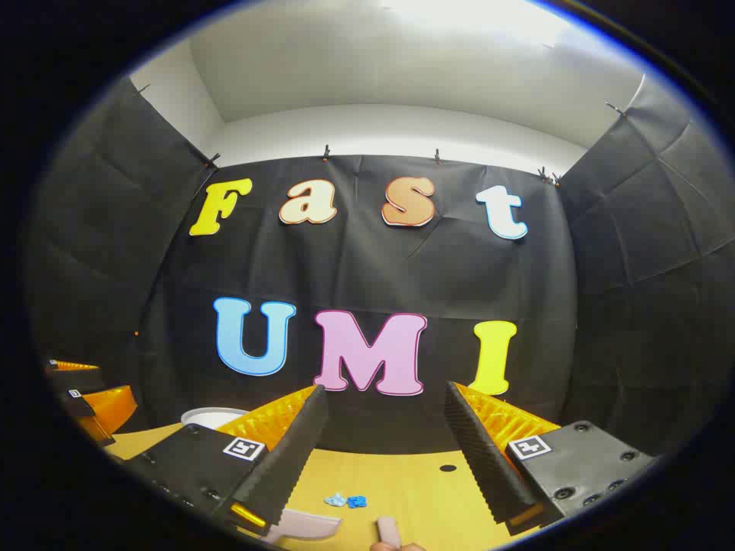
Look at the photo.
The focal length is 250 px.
How far does the spot at pixel x=240, y=315 lie from the point of view of this shot?
Options: 759 millimeters | 347 millimeters
-> 759 millimeters
depth from camera for the spot at pixel x=395, y=347
Options: 700 millimeters | 1509 millimeters | 151 millimeters | 325 millimeters
-> 700 millimeters
What distance separates the spot at pixel x=281, y=329 from the camera?
Options: 266 millimeters | 444 millimeters | 742 millimeters | 1239 millimeters
-> 742 millimeters
Let me know the depth of the spot at pixel x=370, y=309.
Options: 411 millimeters | 752 millimeters
-> 752 millimeters
Camera distance of the spot at pixel x=230, y=225?
Options: 899 millimeters | 428 millimeters
-> 899 millimeters
Is it the spot at pixel x=437, y=233 or the spot at pixel x=455, y=174 that's closer to the camera?
Options: the spot at pixel x=455, y=174 | the spot at pixel x=437, y=233
-> the spot at pixel x=437, y=233
